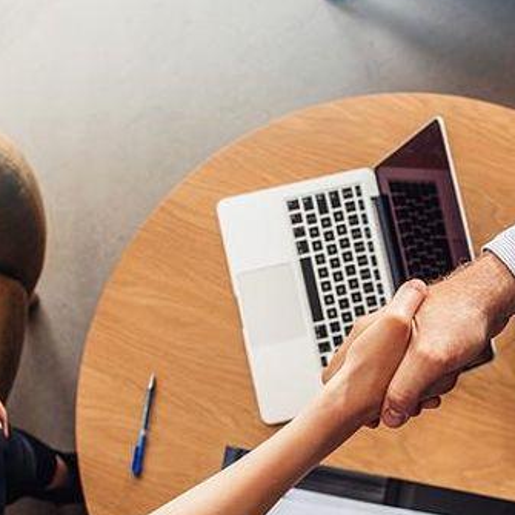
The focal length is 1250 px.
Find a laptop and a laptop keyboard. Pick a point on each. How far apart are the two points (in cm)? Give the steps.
Laptop: at (335, 260), depth: about 172.7 cm
Laptop keyboard: at (337, 262), depth: about 172.7 cm
Gap in the image plane: about 0.3 cm
Depth gap = 172.7 - 172.7 = 0.0 cm
Total distance = sqrt(gap in the image plane^2 + depth gap^2) = sqrt(0.3^2 + 0.0^2) = 0.3 cm
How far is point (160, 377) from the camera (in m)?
1.74
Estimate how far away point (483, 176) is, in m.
1.76
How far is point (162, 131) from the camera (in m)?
2.39
